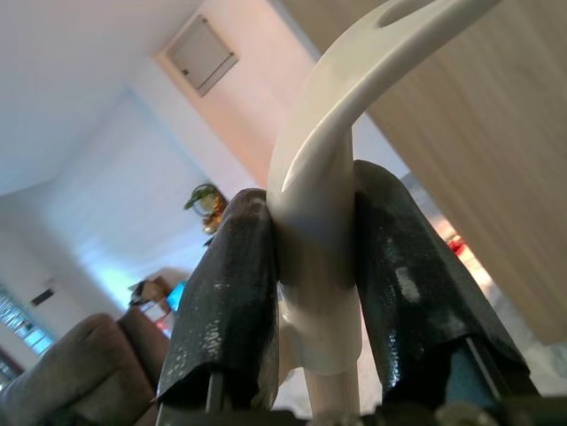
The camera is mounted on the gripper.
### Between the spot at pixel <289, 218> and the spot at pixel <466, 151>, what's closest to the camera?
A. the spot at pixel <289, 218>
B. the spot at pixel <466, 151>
A. the spot at pixel <289, 218>

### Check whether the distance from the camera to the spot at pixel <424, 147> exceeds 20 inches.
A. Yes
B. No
A. Yes

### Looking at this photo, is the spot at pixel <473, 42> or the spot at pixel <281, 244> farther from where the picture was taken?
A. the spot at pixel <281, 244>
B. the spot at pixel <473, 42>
B. the spot at pixel <473, 42>

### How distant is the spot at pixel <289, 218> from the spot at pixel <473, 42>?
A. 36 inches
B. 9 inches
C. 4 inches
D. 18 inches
A. 36 inches

